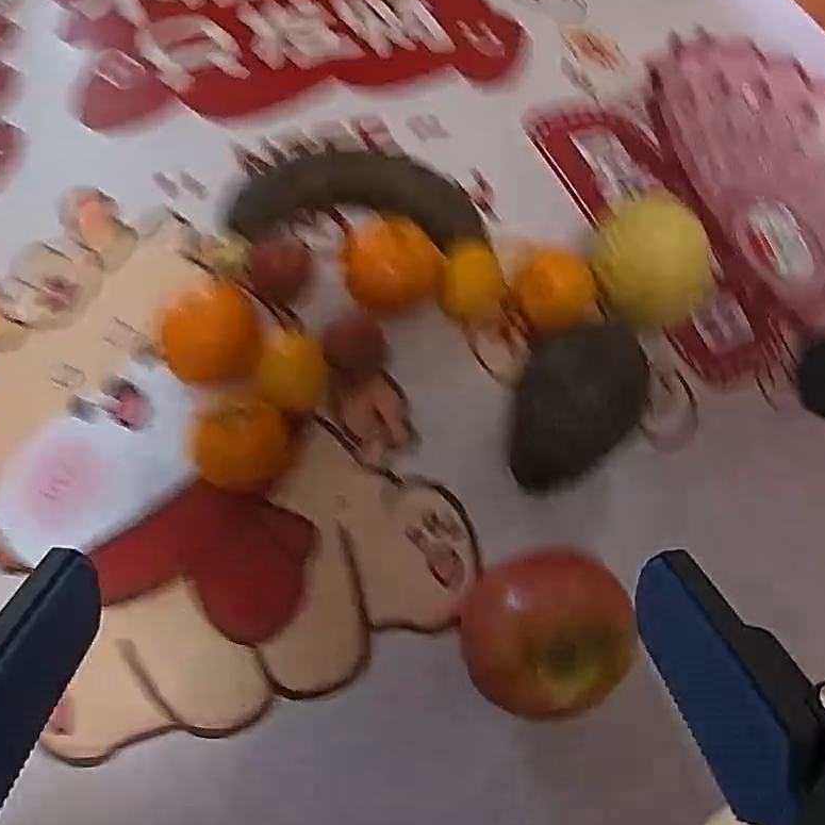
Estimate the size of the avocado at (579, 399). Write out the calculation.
True span ≈ 6.3 cm
Opposite edges: (579, 327), (579, 477)
Span in the image = 477 - 327 = 150 px
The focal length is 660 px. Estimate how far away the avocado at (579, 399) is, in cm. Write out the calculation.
Distance from the camera = focal length · true span / span in the image = 660 · 6.3 / 150 = 27.7 cm
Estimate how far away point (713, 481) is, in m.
0.291
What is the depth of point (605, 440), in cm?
25.6
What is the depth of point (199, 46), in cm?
38.8
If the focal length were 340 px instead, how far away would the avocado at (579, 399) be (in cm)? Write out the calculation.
Distance from the camera = focal length · true span / span in the image = 340 · 6.3 / 150 = 14.3 cm
